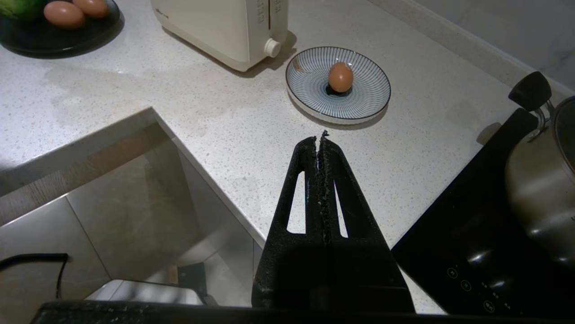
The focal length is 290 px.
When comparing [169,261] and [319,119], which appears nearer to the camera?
[319,119]

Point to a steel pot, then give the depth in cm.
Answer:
[543, 180], 33.9 cm

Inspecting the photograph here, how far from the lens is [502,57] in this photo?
1.933 ft

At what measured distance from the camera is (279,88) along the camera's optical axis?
1.674 feet

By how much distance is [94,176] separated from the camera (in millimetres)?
1291

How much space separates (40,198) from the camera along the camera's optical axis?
1214 millimetres

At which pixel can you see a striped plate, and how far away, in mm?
(368, 97), 506 mm

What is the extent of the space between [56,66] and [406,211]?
1.970ft

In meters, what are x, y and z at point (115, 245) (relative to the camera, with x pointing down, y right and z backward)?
(0.330, -0.694, -1.141)

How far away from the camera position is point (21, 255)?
108.4cm

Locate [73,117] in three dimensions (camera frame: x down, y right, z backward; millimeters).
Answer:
(-66, -320, -424)

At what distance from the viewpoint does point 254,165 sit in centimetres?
41.6

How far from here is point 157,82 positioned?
48.3 centimetres

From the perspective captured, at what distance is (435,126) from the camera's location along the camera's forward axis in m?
0.503

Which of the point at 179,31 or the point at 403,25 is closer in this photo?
the point at 179,31

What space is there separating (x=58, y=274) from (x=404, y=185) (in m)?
1.274

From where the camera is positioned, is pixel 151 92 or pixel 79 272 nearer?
pixel 151 92

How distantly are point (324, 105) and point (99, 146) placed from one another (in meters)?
0.359

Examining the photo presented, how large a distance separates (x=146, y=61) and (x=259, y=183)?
31.6 centimetres
